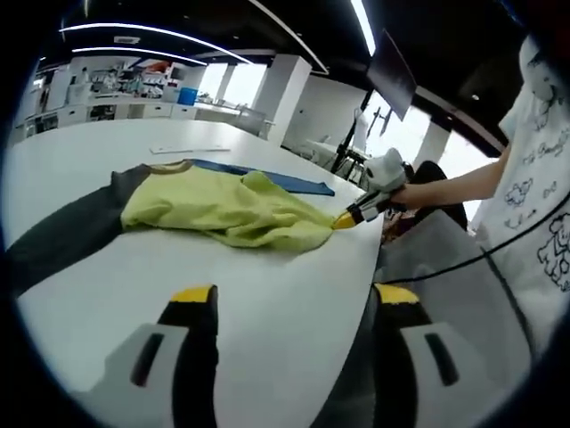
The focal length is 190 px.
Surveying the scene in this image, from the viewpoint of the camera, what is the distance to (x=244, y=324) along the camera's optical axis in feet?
0.498

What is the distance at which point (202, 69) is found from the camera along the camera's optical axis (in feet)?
17.246

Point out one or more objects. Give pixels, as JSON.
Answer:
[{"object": "dark grey sleeve", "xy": [62, 236]}]

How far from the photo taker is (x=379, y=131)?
6.068 feet

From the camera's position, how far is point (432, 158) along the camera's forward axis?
3.619m

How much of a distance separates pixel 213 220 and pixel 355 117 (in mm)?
979

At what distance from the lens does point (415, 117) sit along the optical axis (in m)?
3.543

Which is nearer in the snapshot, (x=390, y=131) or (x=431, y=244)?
(x=431, y=244)

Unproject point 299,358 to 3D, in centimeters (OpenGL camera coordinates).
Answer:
(0.7, -14.2, -13.5)

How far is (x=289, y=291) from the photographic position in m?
0.210

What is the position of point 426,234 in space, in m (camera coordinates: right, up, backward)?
(0.262, -0.050, -0.296)

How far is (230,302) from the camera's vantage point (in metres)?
0.167

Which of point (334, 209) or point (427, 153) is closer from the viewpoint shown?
point (334, 209)

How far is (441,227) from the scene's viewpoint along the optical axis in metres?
0.266

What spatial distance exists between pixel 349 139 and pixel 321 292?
1.032 metres

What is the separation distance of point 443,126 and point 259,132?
4461 millimetres

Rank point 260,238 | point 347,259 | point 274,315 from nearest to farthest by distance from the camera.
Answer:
point 274,315 < point 260,238 < point 347,259

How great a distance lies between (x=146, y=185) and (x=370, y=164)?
0.426 m
